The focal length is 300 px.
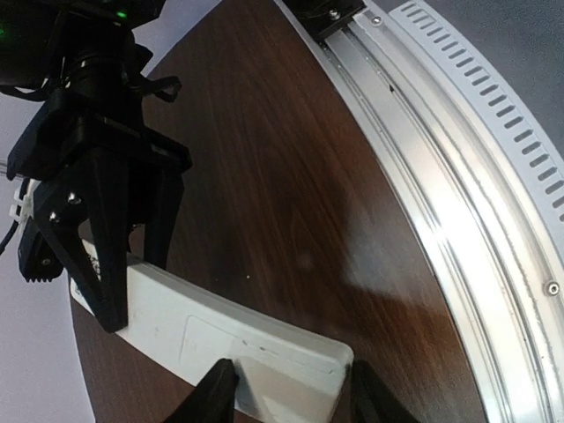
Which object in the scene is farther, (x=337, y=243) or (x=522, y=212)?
(x=337, y=243)

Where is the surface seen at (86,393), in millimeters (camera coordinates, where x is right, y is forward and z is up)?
(-459, 484, -391)

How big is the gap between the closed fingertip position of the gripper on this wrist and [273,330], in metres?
0.02

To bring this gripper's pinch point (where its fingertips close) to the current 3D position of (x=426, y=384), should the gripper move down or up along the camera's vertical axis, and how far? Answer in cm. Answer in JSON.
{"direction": "down", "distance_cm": 6.8}

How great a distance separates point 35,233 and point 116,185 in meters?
0.09

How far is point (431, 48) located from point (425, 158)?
0.11 meters

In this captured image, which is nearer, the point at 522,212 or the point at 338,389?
the point at 338,389

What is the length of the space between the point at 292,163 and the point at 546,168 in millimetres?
215

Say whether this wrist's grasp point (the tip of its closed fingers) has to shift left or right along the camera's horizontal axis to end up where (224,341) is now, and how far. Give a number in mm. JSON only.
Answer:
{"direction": "left", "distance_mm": 24}

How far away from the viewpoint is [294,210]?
0.857ft

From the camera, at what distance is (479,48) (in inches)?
7.32

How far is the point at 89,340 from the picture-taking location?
0.47 metres

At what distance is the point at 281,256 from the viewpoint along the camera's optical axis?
10.29 inches

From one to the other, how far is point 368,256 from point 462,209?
79mm

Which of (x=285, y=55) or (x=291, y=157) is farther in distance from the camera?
(x=285, y=55)

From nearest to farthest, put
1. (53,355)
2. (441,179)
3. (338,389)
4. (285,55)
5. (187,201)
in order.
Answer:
1. (338,389)
2. (441,179)
3. (285,55)
4. (187,201)
5. (53,355)

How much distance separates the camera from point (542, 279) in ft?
0.48

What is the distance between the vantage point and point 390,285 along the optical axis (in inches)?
8.17

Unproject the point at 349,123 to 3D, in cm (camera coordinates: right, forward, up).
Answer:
(5.2, 24.5, 8.4)

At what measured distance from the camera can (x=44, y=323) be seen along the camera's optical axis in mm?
489

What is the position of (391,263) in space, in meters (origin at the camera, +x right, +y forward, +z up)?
(0.076, 0.210, -0.032)

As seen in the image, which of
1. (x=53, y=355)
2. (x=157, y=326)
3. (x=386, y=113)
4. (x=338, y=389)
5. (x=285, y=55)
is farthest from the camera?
(x=53, y=355)

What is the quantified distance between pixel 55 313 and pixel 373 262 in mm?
709

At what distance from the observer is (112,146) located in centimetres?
11.1

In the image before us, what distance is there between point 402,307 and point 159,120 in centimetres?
41.5

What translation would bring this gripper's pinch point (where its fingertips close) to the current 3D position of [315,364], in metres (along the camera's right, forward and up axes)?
(0.007, -0.007, 0.007)

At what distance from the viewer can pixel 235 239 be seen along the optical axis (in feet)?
0.96
